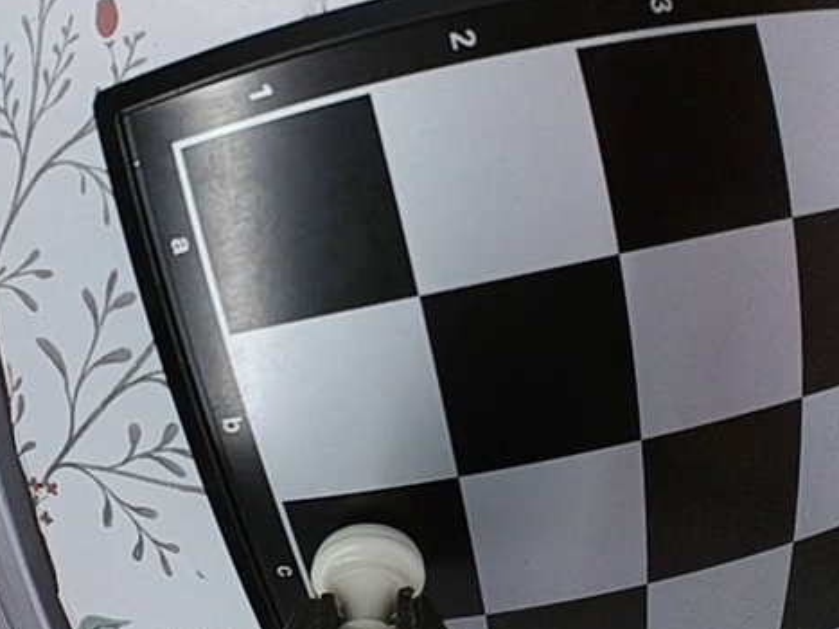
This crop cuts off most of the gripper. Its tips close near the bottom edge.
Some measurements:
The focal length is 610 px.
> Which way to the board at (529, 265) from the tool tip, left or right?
right
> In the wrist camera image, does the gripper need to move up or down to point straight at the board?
up
